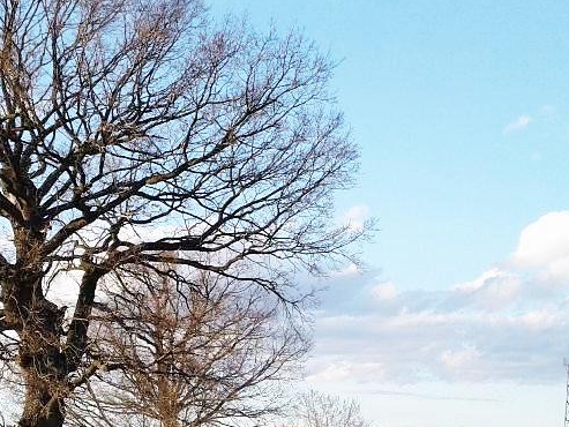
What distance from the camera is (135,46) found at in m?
18.7

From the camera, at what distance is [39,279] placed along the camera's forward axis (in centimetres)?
1843

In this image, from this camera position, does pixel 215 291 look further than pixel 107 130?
Yes

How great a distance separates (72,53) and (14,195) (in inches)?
126

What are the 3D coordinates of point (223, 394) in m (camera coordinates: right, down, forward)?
(-1.73, 5.10, 24.96)

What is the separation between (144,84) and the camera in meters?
18.8

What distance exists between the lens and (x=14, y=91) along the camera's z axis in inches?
715

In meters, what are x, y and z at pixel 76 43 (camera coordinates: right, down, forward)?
(-4.31, -3.51, 18.62)

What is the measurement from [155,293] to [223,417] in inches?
373

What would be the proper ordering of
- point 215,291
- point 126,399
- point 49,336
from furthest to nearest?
1. point 215,291
2. point 126,399
3. point 49,336

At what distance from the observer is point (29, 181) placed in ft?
61.4

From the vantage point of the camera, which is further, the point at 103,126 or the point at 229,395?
the point at 229,395

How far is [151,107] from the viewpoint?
18955 millimetres

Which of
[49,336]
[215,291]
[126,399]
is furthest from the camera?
[215,291]

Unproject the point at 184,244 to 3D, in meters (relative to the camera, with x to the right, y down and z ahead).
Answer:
(-2.18, 0.66, 19.32)

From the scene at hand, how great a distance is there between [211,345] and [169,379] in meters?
4.92

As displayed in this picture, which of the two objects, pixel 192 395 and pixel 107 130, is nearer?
pixel 107 130

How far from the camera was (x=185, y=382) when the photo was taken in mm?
19347

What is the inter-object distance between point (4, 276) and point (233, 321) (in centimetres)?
876

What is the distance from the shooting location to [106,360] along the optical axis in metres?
18.0

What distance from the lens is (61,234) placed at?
18.4 meters

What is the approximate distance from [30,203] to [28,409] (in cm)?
434

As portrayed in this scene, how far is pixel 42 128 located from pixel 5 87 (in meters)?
1.11
